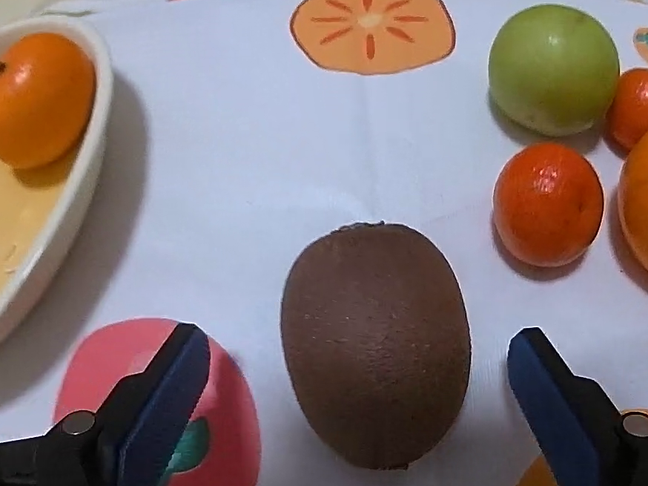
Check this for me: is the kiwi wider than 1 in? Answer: Yes.
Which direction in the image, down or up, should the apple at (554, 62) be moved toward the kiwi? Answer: down
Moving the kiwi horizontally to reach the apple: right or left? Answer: right
